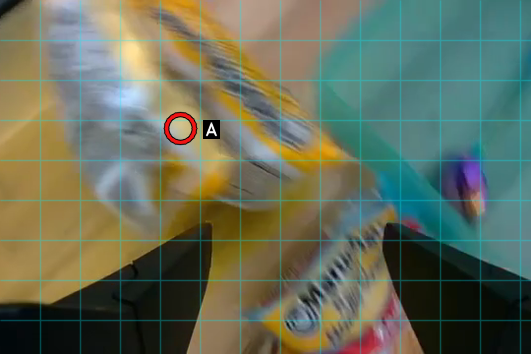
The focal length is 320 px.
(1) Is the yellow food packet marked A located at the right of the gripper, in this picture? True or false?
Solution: False
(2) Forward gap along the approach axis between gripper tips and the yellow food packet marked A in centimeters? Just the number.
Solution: 3.0
